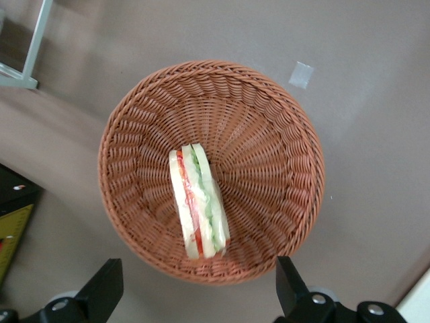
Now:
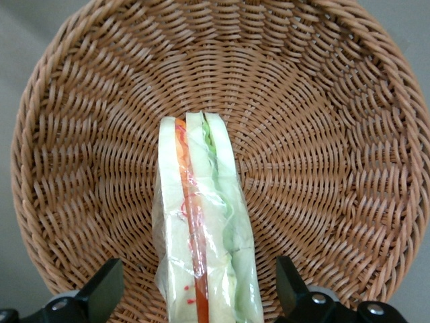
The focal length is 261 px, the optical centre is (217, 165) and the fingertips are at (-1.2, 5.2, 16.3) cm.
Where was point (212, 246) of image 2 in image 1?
[200, 216]
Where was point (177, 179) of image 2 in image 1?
[181, 186]
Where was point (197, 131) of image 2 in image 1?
[188, 157]
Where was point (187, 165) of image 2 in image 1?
[185, 178]
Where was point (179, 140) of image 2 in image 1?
[179, 164]
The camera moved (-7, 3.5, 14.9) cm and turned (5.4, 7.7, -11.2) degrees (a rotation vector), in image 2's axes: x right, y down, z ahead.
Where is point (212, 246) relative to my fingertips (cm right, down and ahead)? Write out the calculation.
Match in image 1: (200, 216)
Lens distortion: small
Corrected for the turn = (200, 216) rotated by (-5.4, -7.7, 11.2) degrees = (151, 235)
Shift in x = 151 - 212 = -61 px
Pixels from centre = 151 - 217 = -66 px
Depth = (focal length · move right - pixels from centre · move ahead) / shift = (261 · (-7) - (-66) · 14.9) / (-61) = (-1827 - (-983.4)) / (-61) = -843.6 / (-61) = 13.8 cm
Right of the camera = (x - centre x) · depth / focal length = (212 - 217) · 13.8 / 261 = -0.3 cm
Down from the camera = (y - centre y) · depth / focal length = (246 - 165) · 13.8 / 261 = 4.3 cm
From the fingertips = (right, down, depth) - fingertips = (-0.3, 4.3, 13.8) - (-1.2, 5.2, 16.3) = (0.9, -0.9, -2.5) cm
Would closing now pinch that exact spot? maybe
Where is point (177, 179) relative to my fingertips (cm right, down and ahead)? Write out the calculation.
Match in image 1: (181, 186)
Lens distortion: small
Corrected for the turn = (181, 186) rotated by (-5.4, -7.7, 11.2) degrees = (138, 201)
Shift in x = 138 - 177 = -39 px
Pixels from centre = 138 - 217 = -79 px
Depth = (focal length · move right - pixels from centre · move ahead) / shift = (261 · (-7) - (-79) · 14.9) / (-39) = (-1827 - (-1177.1)) / (-39) = -649.9 / (-39) = 16.7 cm
Right of the camera = (x - centre x) · depth / focal length = (177 - 217) · 16.7 / 261 = -2.6 cm
Down from the camera = (y - centre y) · depth / focal length = (179 - 165) · 16.7 / 261 = 0.9 cm
From the fingertips = (right, down, depth) - fingertips = (-2.6, 0.9, 16.7) - (-1.2, 5.2, 16.3) = (-1.4, -4.3, 0.4) cm
Would closing now pinch that exact spot? no
